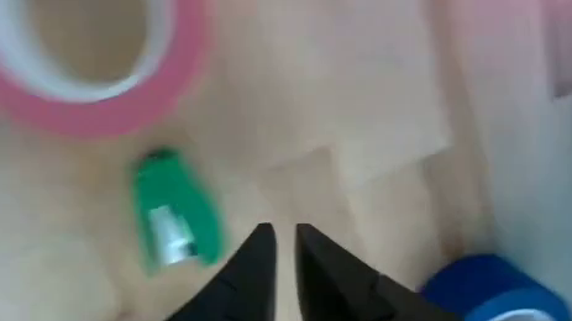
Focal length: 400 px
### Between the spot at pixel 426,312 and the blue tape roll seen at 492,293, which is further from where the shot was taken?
the blue tape roll seen at 492,293

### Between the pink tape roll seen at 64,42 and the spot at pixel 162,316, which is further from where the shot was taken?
the spot at pixel 162,316

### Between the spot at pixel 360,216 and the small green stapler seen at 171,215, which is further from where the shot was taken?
the spot at pixel 360,216

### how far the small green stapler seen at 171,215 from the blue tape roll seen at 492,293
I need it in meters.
0.122 meters

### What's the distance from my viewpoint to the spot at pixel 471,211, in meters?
0.164 meters

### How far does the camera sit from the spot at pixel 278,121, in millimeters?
134 millimeters

